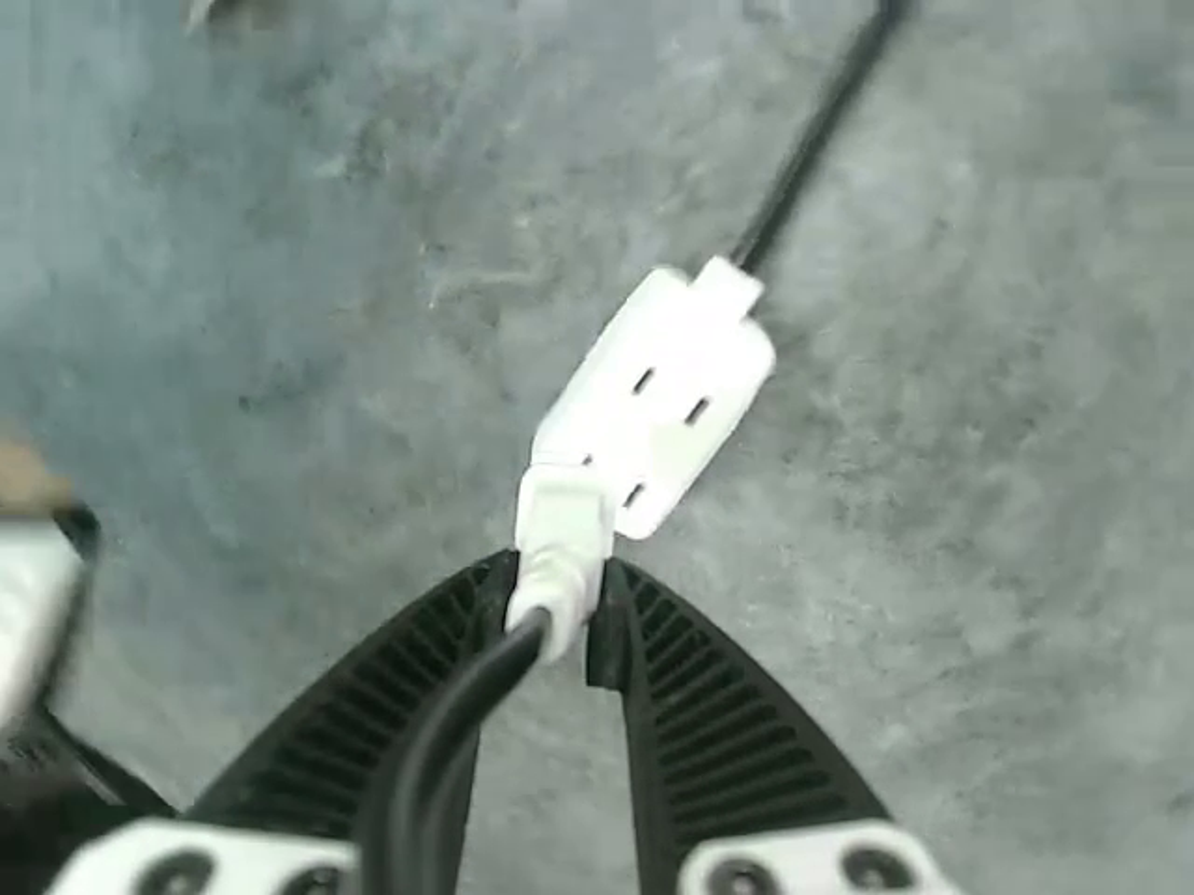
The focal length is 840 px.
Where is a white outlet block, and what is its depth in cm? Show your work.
Location: (657, 396)
Edge pixels: (597, 343), (728, 433)
Size in pixels = sqrt((728 - 597)^2 + (433 - 343)^2) = 159 px
True size ≈ 3.1 cm
Distance from the camera = focal length * true size / size in pixels = 840 * 3.1 / 159 = 16.4 cm
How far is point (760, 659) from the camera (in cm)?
20.8
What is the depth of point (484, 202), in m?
0.165
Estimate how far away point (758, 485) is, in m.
0.189
